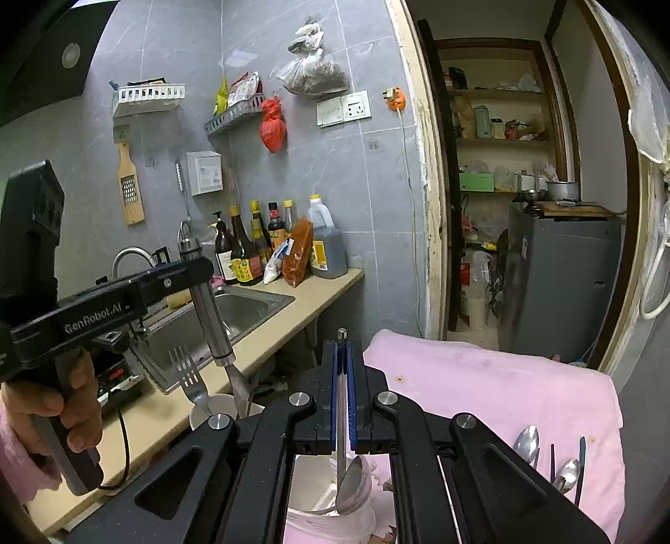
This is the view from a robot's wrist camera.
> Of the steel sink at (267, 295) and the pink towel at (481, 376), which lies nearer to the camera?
the pink towel
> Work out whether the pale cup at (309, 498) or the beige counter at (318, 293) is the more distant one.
the beige counter
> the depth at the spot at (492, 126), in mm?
approx. 1298 mm
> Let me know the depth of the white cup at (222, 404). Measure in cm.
approx. 22.0 cm
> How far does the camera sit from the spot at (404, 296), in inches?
approx. 30.5 in
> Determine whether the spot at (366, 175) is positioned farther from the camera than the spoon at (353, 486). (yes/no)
yes
